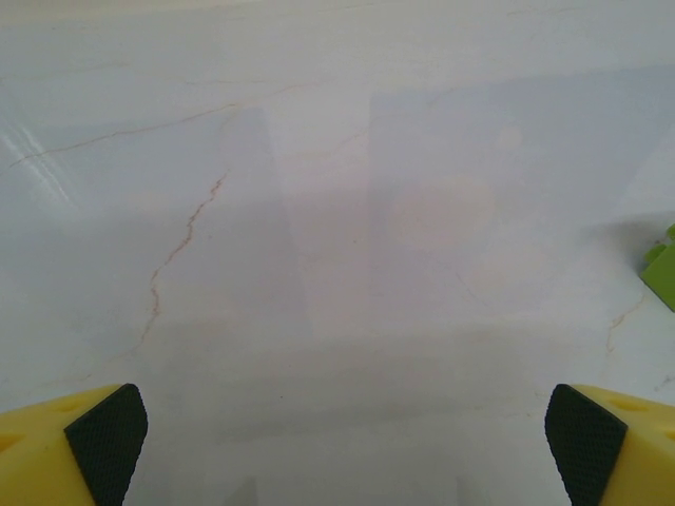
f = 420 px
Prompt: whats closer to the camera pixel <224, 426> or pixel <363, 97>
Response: Of pixel <224, 426> and pixel <363, 97>, the lower depth value goes to pixel <224, 426>.

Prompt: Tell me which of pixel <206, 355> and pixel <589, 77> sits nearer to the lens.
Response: Of pixel <589, 77> and pixel <206, 355>, the one nearer the lens is pixel <206, 355>.

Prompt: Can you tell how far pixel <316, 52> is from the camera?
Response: The distance from the camera to pixel <316, 52> is 29.6 cm.

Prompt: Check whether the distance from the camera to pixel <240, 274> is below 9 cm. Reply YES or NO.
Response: NO

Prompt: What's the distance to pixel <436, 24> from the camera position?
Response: The range from the camera to pixel <436, 24> is 31.0 cm.

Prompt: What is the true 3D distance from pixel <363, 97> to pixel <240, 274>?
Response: The vector from pixel <363, 97> to pixel <240, 274> has a length of 14.3 cm.

